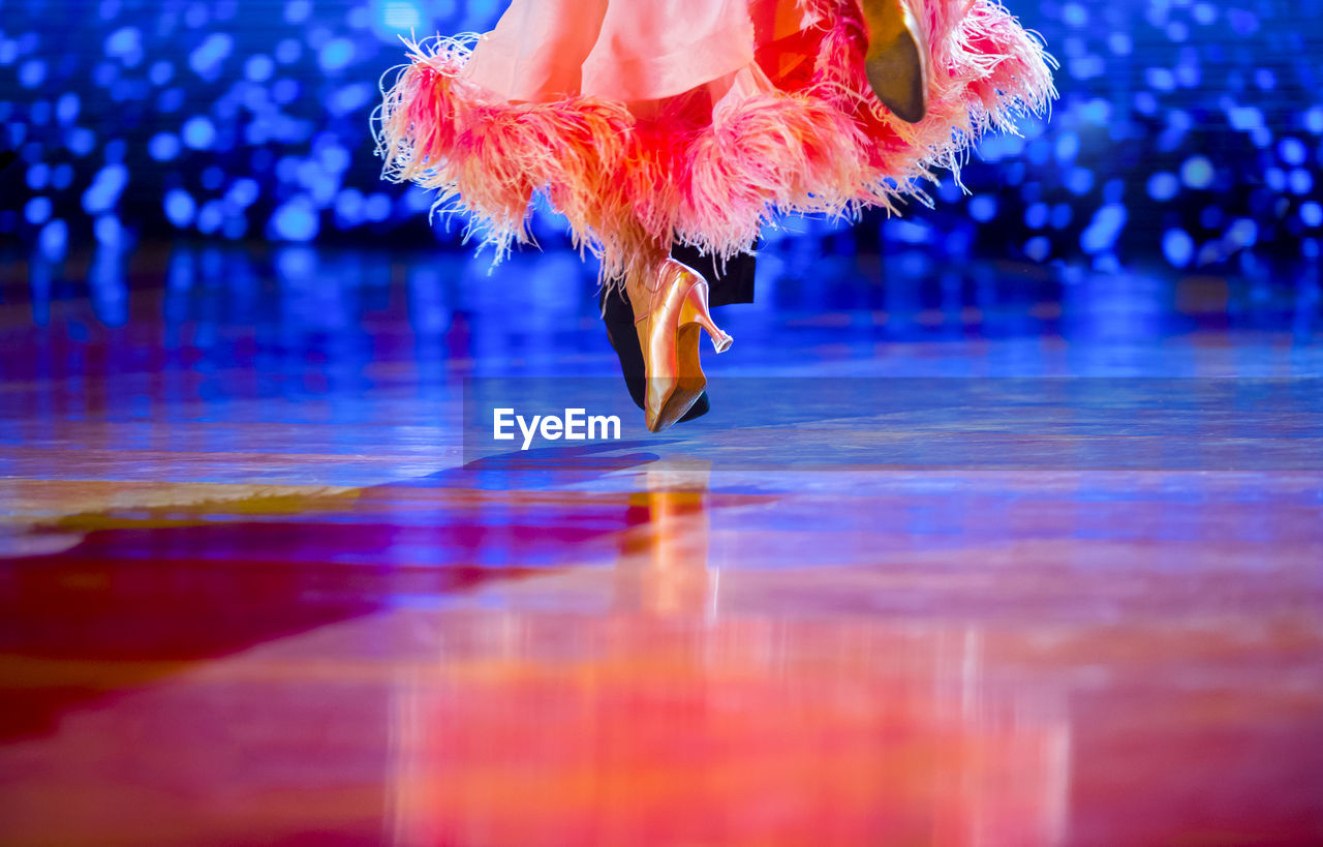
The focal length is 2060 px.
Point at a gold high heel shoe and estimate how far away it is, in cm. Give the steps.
Location: (672, 340)
Opposite edges: (670, 425), (675, 261)
Apparent size = √((675 - 670)² + (425 - 261)²) = 164 px
Actual size ≈ 21.0 cm
Distance from the camera = focal length × actual size / apparent size = 2060 × 21.0 / 164 = 263.8 cm
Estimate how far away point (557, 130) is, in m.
2.539
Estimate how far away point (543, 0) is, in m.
2.633
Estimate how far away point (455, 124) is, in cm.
259.5
